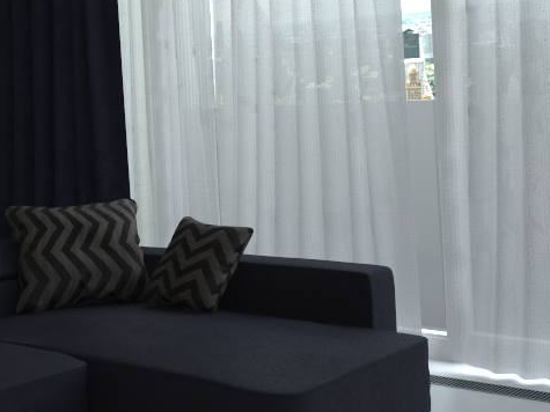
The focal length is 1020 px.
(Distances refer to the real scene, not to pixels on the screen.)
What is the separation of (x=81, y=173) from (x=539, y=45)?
8.95 feet

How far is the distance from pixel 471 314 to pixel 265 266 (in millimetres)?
867

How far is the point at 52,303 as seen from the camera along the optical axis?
14.2 ft

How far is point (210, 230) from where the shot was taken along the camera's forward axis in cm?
428

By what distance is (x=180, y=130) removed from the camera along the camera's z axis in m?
5.30

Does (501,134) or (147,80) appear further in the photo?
(147,80)

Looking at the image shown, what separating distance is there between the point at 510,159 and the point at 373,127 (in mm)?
665

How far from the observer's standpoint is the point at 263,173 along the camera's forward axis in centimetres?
497

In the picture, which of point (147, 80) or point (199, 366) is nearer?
point (199, 366)

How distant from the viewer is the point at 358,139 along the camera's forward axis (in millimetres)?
4623

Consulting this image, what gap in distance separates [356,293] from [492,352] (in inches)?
28.3

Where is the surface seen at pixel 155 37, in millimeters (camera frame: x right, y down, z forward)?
(-629, -885, 5320)

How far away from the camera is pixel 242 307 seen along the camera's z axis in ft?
14.0

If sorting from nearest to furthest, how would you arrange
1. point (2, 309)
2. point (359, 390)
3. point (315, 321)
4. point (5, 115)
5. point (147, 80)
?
point (359, 390) → point (315, 321) → point (2, 309) → point (147, 80) → point (5, 115)

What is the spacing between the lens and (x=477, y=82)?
13.5ft

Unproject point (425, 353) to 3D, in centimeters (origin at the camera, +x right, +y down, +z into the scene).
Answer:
(52, 51, 368)

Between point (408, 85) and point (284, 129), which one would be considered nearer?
point (408, 85)

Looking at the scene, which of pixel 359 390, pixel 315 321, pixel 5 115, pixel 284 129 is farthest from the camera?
pixel 5 115

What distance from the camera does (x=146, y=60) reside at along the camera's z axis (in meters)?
5.31

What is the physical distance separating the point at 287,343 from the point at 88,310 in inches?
40.7

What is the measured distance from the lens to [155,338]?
12.2 feet

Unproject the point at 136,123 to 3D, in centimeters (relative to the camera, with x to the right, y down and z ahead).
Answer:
(-74, -44, 545)

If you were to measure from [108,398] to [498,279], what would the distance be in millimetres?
1627
